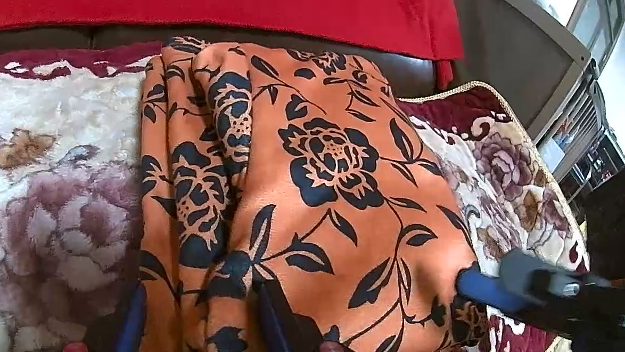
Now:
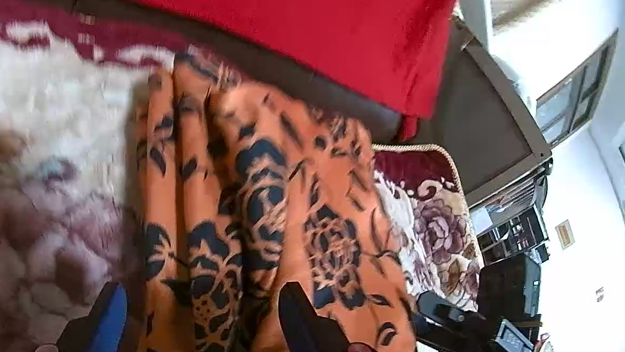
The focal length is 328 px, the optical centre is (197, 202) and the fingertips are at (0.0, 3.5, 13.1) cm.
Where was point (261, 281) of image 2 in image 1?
[237, 183]
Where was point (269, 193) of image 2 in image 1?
[233, 108]
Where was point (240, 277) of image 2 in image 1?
[225, 186]
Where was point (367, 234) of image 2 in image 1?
[382, 141]
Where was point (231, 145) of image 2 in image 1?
[206, 87]
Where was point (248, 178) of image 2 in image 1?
[217, 103]
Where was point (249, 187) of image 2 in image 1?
[218, 109]
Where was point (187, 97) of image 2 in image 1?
[170, 66]
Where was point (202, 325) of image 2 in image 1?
[182, 221]
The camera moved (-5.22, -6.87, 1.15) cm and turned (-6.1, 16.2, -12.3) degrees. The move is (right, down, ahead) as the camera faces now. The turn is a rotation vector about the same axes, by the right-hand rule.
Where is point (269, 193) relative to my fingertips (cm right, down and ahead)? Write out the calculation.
Same point in image 1: (233, 108)
Lens distortion: small
Without the rotation = (233, 108) rotated by (6.1, -16.2, 12.3) degrees = (164, 69)
Shift in y = 69 − 193 = -124 px
Pixels from centre = 69 − 202 = -133 px
Depth = (focal length × move down − pixels from centre × move ahead) / shift = (328 × (-6.87) − (-133) × 1.15) / (-124) = (-2253.36 − (-152.95)) / (-124) = -2100.41 / (-124) = 16.9 cm
Right of the camera = (x − centre x) × depth / focal length = (269 − 197) × 16.9 / 328 = 3.7 cm
Down from the camera = (y − centre y) × depth / focal length = (193 − 202) × 16.9 / 328 = -0.5 cm
Offset = (right, down, depth) − fingertips = (3.7, -0.5, 16.9) − (0.0, 3.5, 13.1) = (3.7, -4.0, 3.8) cm
Is that point where the fingertips would close? no
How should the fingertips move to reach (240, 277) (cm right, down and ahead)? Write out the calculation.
Same point in image 1: (225, 186)
Lens distortion: small
Without the rotation = (225, 186) rotated by (6.1, -16.2, 12.3) degrees = (139, 147)
Shift in y = 147 − 277 = -130 px
Pixels from centre = 147 − 202 = -55 px
Depth = (focal length × move down − pixels from centre × move ahead) / shift = (328 × (-6.87) − (-55) × 1.15) / (-130) = (-2253.36 − (-63.25)) / (-130) = -2190.11 / (-130) = 16.8 cm
Right of the camera ≈ 2.3 cm
Down from the camera ≈ 4.0 cm
Offset = (right, down, depth) − fingertips = (2.3, 4.0, 16.8) − (0.0, 3.5, 13.1) = (2.3, 0.5, 3.7) cm
Is that point where the fingertips would close? no
